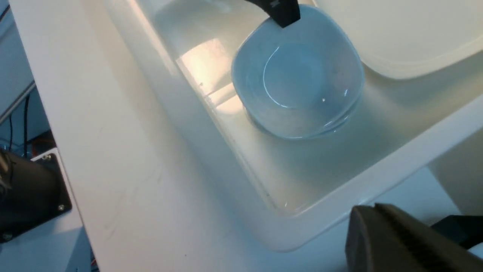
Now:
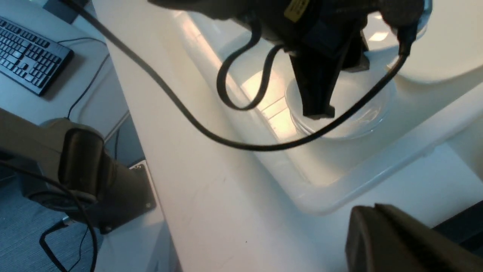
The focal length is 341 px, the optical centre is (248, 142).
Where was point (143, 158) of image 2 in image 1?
[54, 143]
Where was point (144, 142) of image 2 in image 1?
[55, 125]
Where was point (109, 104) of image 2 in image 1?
[11, 67]
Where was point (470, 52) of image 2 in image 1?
[440, 46]
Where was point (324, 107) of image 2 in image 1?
moved
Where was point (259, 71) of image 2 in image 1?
[203, 43]
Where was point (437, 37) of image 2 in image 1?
[407, 25]
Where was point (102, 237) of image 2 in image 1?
[0, 245]
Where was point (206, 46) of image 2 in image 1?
[138, 12]
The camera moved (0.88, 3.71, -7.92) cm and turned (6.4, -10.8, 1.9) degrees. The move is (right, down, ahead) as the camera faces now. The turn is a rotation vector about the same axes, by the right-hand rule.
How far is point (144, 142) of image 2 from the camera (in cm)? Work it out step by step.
Same point in image 1: (55, 125)
Lens distortion: small
Without the rotation = (55, 125) rotated by (-6.4, 10.8, -1.9) degrees = (133, 168)
Parallax in y = 168 - 142 = 26 px
Pixels from centre = 168 - 142 = 26 px
Depth = (focal length * move down - pixels from centre * move ahead) / parallax = (341 * 3.71 - 26 * (-7.92)) / 26 = (1265.11 - (-205.92)) / 26 = 1471.03 / 26 = 56.6 cm
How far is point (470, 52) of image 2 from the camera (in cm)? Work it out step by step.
Same point in image 1: (440, 46)
Lens distortion: small
Without the rotation = (440, 46) rotated by (-6.4, 10.8, -1.9) degrees = (525, 68)
Parallax in x = 525 - 470 = 55 px
Pixels from centre = 525 - 248 = 277 px
Depth = (focal length * move right - pixels from centre * move ahead) / parallax = (341 * 0.88 - 277 * (-7.92)) / 55 = (300.08 - (-2193.84)) / 55 = 2493.92 / 55 = 45.3 cm
